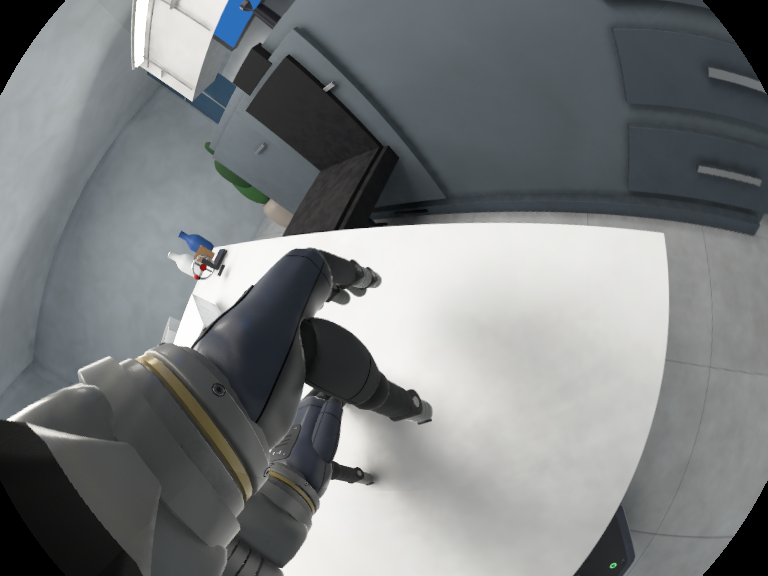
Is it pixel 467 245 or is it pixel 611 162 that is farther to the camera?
pixel 611 162

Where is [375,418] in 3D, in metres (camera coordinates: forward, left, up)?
(0.294, 0.011, -0.162)

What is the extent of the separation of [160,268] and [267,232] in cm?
183.3

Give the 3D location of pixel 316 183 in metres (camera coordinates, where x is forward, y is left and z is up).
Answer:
(1.369, 0.387, 0.600)

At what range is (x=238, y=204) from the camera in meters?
3.650

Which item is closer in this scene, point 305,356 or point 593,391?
point 305,356

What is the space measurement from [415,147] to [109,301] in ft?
14.524

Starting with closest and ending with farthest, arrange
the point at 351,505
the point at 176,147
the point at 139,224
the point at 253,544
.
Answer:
the point at 253,544 < the point at 351,505 < the point at 139,224 < the point at 176,147

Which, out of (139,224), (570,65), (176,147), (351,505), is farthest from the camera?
(176,147)

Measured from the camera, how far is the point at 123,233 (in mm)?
2335

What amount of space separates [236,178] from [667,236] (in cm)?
336.2

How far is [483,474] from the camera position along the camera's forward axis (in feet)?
0.624

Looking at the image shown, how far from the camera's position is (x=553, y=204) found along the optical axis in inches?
37.50

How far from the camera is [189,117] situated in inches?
105.39

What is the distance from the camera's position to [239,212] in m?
3.688

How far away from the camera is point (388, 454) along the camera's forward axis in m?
0.260

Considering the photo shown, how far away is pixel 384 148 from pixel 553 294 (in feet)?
3.580

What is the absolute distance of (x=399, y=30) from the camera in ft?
1.757

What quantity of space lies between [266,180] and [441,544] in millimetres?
2258

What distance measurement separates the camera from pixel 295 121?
1.050 m

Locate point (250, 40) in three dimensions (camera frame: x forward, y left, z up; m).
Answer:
(1.138, 1.027, 1.904)

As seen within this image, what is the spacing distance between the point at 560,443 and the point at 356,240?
446 mm

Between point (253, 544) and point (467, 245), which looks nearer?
point (253, 544)
